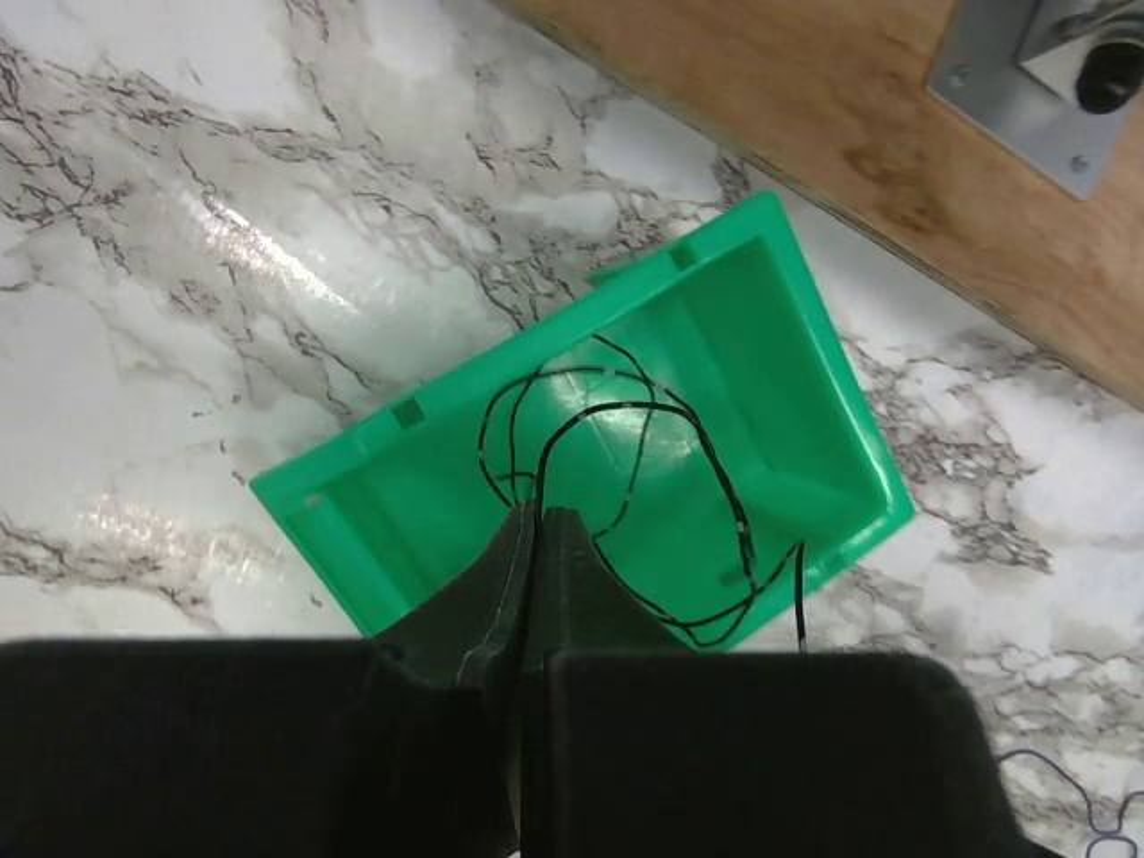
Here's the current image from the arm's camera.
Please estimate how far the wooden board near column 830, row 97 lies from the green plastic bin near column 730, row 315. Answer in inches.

approximately 4.2 in

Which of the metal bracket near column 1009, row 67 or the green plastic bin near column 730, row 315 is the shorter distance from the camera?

the green plastic bin

